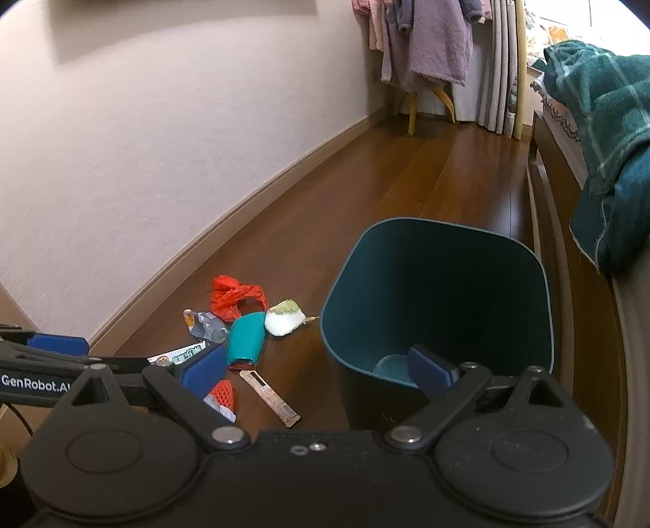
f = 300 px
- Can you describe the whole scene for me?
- A dark teal bin stands on a brown wooden floor beside a small pile of litter, including crumpled red material, a teal cup-like item and some wrappers. A pale wall runs along the left, and a wooden bed frame with a green blanket is on the right. Clothes or towels hang at the back, and black gripper parts with blue pieces fill the foreground.
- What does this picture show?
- It shows a black robotic gripper in front of a dark bin and some scattered litter on a wooden bedroom floor.
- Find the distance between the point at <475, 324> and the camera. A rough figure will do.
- 39 cm.
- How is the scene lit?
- Fairly bright, apparently daylight from the back right
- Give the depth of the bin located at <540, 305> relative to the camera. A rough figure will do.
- 25 cm.
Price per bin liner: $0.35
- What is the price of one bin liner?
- $0.35
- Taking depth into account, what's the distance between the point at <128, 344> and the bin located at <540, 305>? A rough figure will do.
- 84 cm.
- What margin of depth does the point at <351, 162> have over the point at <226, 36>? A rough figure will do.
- 54 cm.
